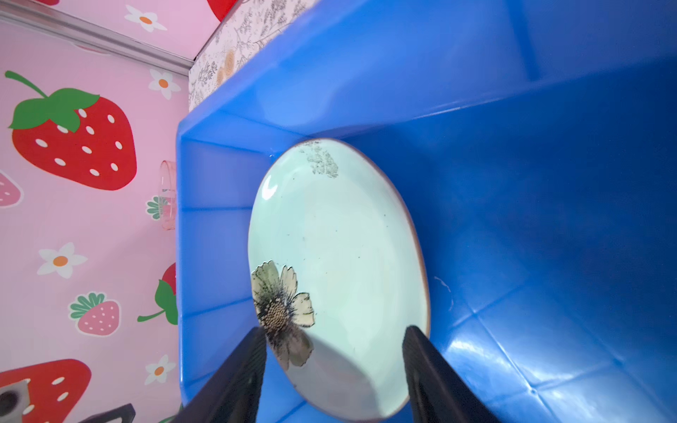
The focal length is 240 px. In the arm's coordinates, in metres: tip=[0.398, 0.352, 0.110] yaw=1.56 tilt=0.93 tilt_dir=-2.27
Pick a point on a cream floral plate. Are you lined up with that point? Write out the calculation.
Cream floral plate: pixel (339, 284)
Spot straight below the gripper: (406, 305)
Offset right in the picture ≈ -0.062 m
Offset up in the picture ≈ -0.001 m
Picture right, in the arm's axes = (cos(yaw), sin(yaw)) = (cos(1.56), sin(1.56)) = (0.011, 1.000)
Picture up, in the arm's axes = (-sin(yaw), cos(yaw)) = (-1.000, 0.011)
Move = offset right × picture right + offset up × picture up = -0.062 × (0.011, 1.000) + (-0.001) × (-1.000, 0.011) = (0.000, -0.062) m
New position = tip + move = (0.398, 0.352) + (0.000, -0.062) = (0.398, 0.290) m
Length of the move = √(0.000² + (-0.062)²) = 0.062 m
Lined up (within 0.02 m)? 0.062 ≥ 0.02, so no
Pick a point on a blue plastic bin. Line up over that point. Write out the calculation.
Blue plastic bin: pixel (508, 106)
Spot straight below the gripper: (406, 305)
Offset right in the picture ≈ 0.050 m
Offset up in the picture ≈ 0.099 m
Picture right, in the arm's axes = (cos(yaw), sin(yaw)) = (cos(1.56), sin(1.56)) = (0.011, 1.000)
Picture up, in the arm's axes = (-sin(yaw), cos(yaw)) = (-1.000, 0.011)
Move = offset right × picture right + offset up × picture up = 0.050 × (0.011, 1.000) + 0.099 × (-1.000, 0.011) = (-0.098, 0.051) m
New position = tip + move = (0.398, 0.352) + (-0.098, 0.051) = (0.300, 0.403) m
Length of the move = √((-0.098)² + 0.051²) = 0.110 m
Already lined up (within 0.02 m)? 0.110 ≥ 0.02, so no
